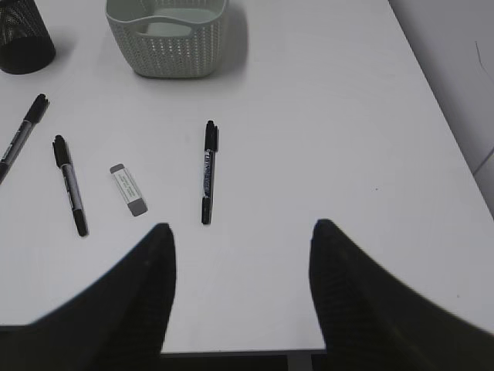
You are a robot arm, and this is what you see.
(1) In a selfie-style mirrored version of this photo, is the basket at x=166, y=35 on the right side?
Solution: Yes
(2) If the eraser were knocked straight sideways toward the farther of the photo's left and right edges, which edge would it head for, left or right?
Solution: Right
